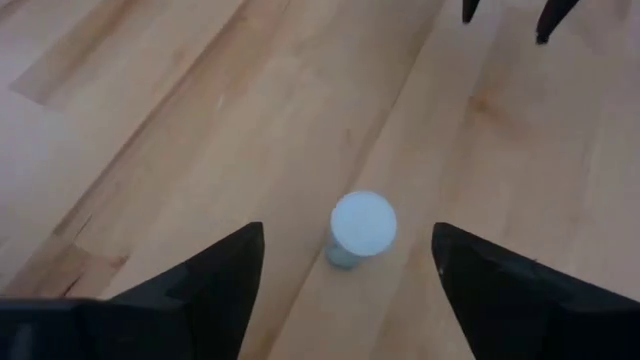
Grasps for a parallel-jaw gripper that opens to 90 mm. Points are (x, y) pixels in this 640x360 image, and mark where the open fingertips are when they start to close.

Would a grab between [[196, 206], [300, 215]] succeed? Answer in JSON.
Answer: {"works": false, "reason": "misses"}

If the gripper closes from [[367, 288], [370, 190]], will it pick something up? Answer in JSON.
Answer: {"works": true}

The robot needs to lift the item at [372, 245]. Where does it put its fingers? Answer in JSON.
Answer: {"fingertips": [[317, 202], [391, 269]]}

